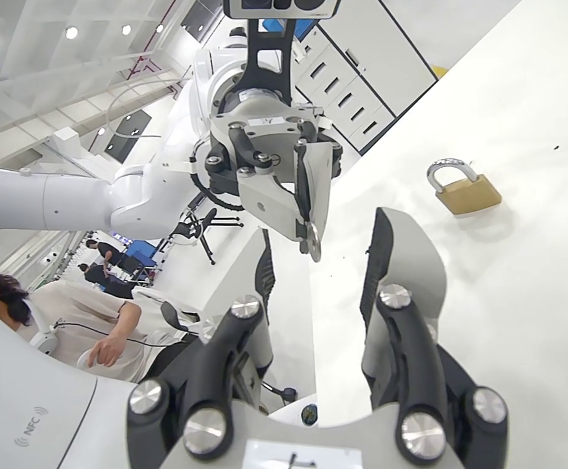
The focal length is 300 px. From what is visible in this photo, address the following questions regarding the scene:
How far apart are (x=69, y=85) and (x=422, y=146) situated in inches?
244.64

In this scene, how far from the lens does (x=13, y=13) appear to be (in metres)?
3.154

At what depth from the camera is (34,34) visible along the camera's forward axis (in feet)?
11.930

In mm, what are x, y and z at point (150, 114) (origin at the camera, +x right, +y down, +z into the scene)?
(-2536, -2295, 5702)

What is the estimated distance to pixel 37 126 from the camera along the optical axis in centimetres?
441.7

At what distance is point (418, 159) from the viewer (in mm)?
373

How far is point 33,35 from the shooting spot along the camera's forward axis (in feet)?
11.890

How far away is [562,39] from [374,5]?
2117 mm

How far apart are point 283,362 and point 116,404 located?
1.532 meters

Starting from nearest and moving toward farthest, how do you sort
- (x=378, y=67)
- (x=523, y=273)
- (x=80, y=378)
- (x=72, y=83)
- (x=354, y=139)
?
(x=523, y=273) < (x=80, y=378) < (x=378, y=67) < (x=354, y=139) < (x=72, y=83)

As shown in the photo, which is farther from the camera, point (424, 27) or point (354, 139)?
point (424, 27)

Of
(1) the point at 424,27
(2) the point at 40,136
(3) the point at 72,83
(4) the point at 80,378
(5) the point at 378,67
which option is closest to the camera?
(4) the point at 80,378

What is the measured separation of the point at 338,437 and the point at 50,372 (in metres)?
0.421

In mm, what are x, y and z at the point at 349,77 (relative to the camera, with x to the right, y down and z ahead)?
(502, -1185, 2168)

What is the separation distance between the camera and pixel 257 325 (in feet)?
0.297

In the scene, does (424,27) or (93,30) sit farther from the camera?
(93,30)

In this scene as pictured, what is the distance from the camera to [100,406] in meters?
0.344

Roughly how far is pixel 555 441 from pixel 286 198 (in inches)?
7.16

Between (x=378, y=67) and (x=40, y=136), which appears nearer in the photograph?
(x=378, y=67)

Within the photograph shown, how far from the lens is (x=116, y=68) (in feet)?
17.972

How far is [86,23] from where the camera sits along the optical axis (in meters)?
4.279

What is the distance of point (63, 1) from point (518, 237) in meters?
5.506

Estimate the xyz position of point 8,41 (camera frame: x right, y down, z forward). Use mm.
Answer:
(-3304, -2303, 3366)
